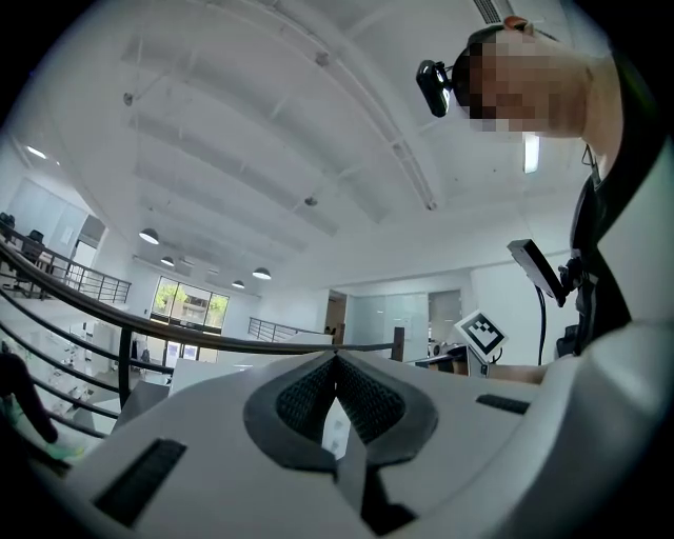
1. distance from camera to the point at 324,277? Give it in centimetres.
418.2 centimetres
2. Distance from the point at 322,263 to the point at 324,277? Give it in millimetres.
439 millimetres
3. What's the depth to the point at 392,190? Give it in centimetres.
278.2 centimetres
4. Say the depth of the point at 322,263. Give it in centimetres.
440.1 centimetres
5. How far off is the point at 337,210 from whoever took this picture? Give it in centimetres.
361.6 centimetres
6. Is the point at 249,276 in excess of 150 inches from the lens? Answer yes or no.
yes
